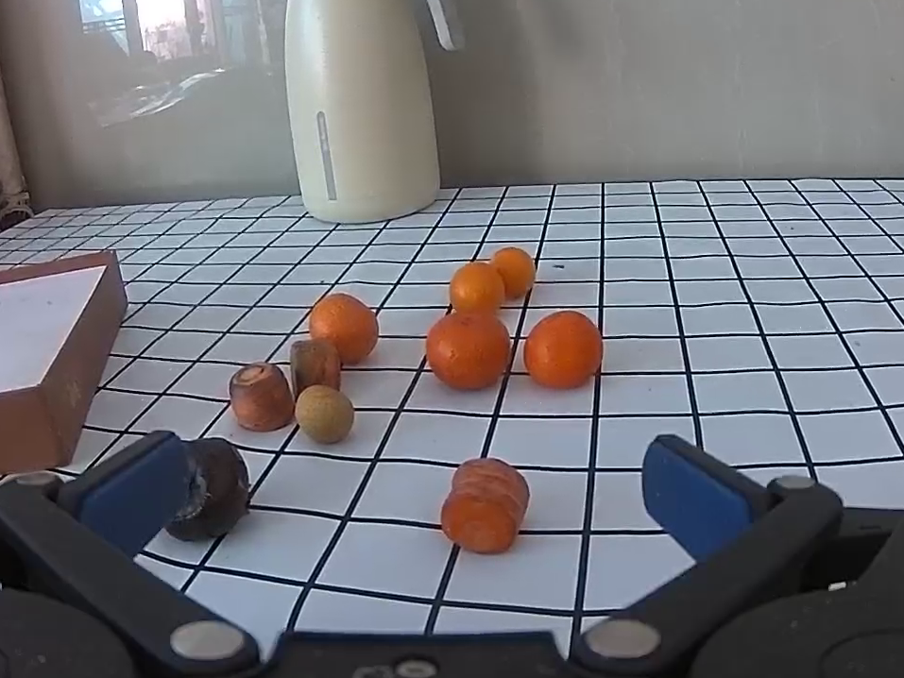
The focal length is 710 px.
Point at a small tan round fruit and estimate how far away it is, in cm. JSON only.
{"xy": [324, 414], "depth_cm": 31.6}
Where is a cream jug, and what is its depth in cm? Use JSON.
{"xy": [362, 86], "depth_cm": 59.7}
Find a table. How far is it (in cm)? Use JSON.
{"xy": [861, 313], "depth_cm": 36.7}
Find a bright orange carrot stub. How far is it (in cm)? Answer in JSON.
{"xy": [485, 506], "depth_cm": 24.0}
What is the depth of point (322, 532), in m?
0.265
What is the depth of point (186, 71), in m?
0.783
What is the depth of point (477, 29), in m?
0.686
